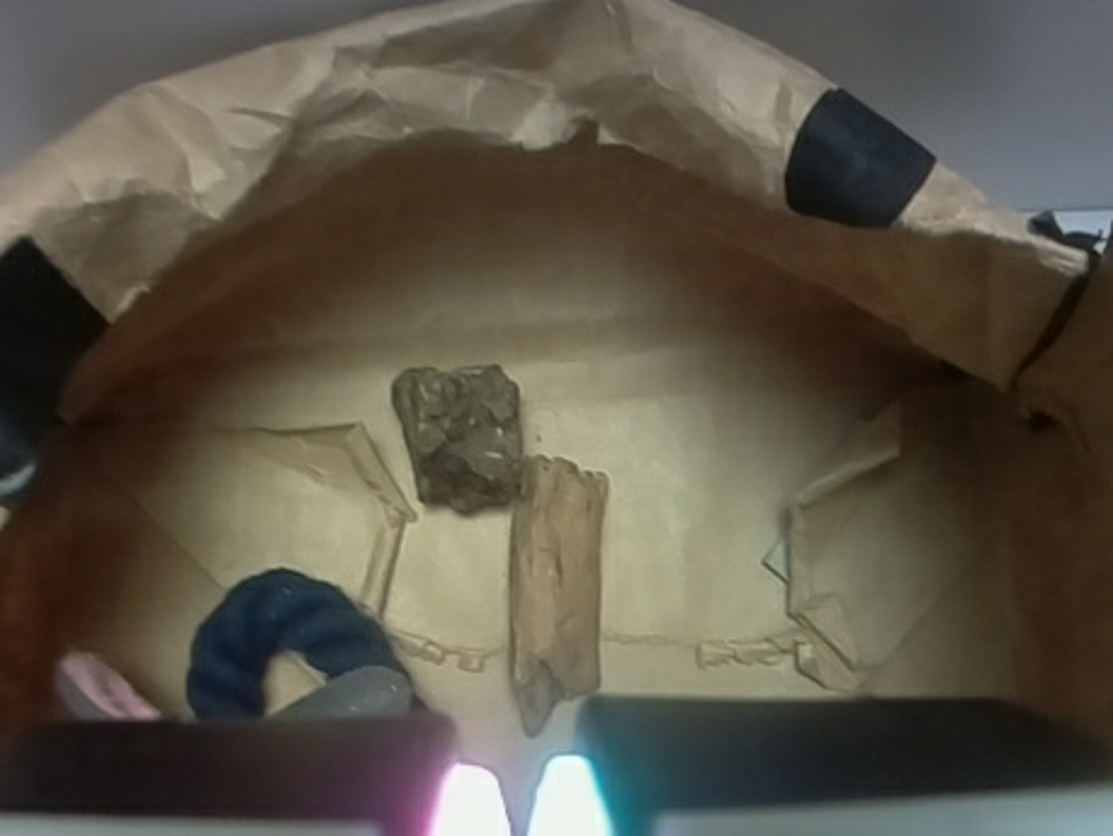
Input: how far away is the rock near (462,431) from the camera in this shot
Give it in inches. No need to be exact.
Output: 8 in
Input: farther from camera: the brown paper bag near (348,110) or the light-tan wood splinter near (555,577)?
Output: the light-tan wood splinter
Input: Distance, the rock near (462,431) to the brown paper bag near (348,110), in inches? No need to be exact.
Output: 4 in
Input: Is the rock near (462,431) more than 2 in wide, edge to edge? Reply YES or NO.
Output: NO
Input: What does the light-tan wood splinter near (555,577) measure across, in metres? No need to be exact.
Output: 0.02 m
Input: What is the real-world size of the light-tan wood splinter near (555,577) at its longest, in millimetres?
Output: 64 mm
